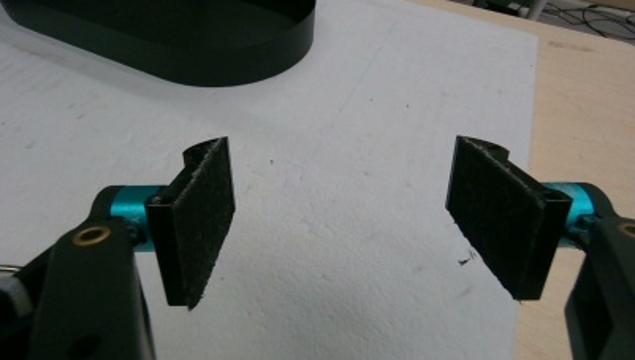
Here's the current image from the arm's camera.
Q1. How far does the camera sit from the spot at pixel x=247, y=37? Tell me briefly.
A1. The spot at pixel x=247, y=37 lies at roughly 28.9 cm from the camera.

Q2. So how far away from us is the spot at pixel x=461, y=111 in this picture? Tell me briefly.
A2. The spot at pixel x=461, y=111 is at a depth of 24.2 cm.

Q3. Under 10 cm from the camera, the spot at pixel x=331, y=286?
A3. nope

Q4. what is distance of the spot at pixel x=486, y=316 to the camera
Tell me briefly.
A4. From the viewpoint of this photo, the spot at pixel x=486, y=316 is 15.1 cm away.

